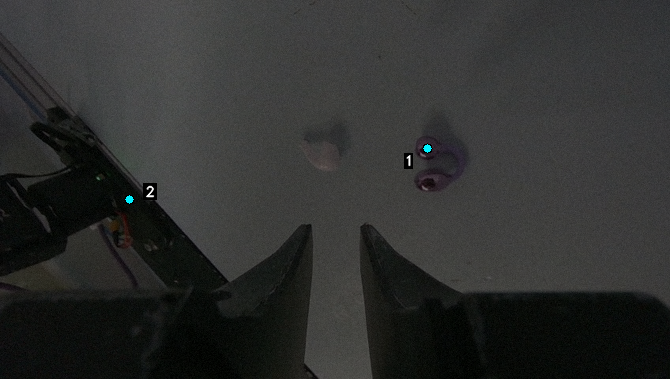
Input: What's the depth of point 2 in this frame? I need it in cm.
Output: 36.7 cm
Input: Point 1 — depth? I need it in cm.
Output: 17.6 cm
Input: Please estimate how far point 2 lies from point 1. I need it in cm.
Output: 33.4 cm
